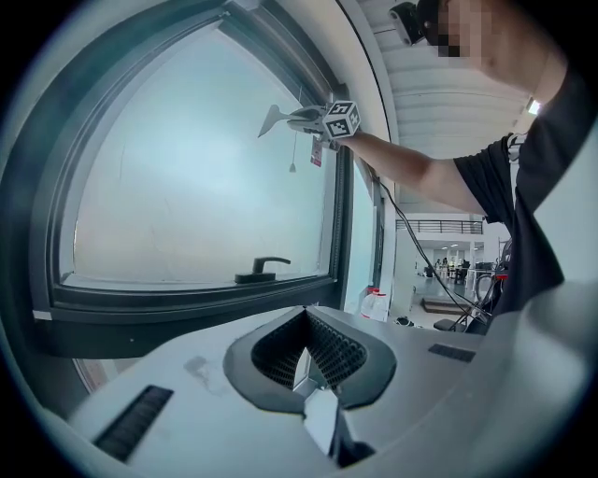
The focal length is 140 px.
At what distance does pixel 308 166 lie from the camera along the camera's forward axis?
1.838 ft

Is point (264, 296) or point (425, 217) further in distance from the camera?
point (425, 217)

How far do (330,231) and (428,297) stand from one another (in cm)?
396.1

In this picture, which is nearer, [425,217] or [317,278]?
[317,278]

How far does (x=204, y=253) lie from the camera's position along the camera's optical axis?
0.878ft

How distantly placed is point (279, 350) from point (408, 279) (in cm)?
331.6

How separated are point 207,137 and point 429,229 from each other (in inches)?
221.61

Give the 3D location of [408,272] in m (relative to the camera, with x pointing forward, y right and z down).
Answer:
(2.449, 2.189, 0.689)

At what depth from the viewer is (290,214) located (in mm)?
481

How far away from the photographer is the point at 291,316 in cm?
9.1

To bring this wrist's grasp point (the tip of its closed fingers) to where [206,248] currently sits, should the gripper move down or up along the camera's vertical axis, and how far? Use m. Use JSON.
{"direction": "up", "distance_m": 0.031}

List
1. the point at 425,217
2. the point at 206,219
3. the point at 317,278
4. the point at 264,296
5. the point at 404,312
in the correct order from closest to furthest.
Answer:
1. the point at 206,219
2. the point at 264,296
3. the point at 317,278
4. the point at 404,312
5. the point at 425,217

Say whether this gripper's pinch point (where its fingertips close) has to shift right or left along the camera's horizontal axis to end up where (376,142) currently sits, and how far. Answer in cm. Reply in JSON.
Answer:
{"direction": "right", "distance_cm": 20.0}

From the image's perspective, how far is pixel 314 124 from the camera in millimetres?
326

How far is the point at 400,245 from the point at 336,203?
2753 millimetres

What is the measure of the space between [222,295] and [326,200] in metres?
0.599

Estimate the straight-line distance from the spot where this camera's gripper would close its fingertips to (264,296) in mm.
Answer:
249

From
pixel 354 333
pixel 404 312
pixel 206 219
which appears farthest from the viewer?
pixel 404 312

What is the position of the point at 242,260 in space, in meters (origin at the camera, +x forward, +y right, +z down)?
(0.342, -0.151, 0.057)

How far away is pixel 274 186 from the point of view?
1.374 ft

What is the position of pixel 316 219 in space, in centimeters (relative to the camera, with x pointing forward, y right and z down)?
(62.4, 6.5, -8.4)

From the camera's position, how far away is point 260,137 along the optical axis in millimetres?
361

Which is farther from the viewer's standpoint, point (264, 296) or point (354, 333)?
point (264, 296)

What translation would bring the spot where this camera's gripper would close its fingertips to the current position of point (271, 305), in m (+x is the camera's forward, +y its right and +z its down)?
(0.232, -0.086, 0.121)

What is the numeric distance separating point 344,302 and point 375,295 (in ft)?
2.797

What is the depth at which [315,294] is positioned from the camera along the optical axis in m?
0.525

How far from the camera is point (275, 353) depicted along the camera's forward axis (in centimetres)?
7.2
